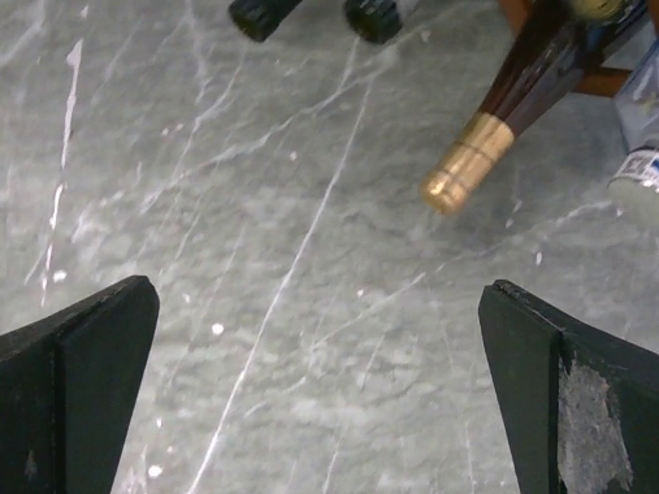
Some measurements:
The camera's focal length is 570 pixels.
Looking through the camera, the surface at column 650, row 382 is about 8 cm away.
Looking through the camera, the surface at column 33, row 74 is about 41 cm away.
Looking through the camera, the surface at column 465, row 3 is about 43 cm away.
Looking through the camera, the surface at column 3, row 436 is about 9 cm away.
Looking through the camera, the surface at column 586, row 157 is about 41 cm away.
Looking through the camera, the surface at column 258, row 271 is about 39 cm away.
